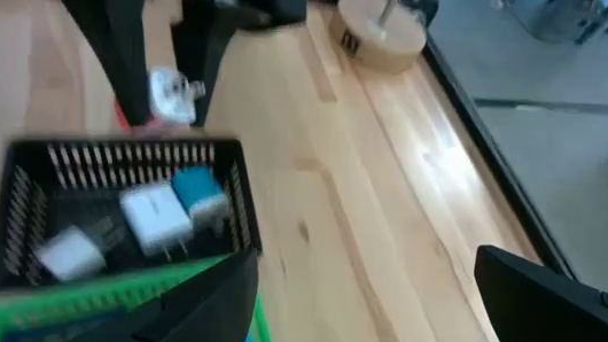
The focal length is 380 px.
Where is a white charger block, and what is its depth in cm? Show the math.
Position in the image: (158, 222)
Edges: (140, 186), (172, 246)
Size in pixels = sqrt((172 - 140)^2 + (246 - 186)^2) = 68 px
Real size: about 5.2 cm
Distance = focal length * real size / size in pixels = 380 * 5.2 / 68 = 29.1 cm
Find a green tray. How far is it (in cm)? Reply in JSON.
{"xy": [62, 304], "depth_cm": 21.5}
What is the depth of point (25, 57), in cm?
34.6
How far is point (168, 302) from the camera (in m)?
0.071
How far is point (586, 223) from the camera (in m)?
1.909
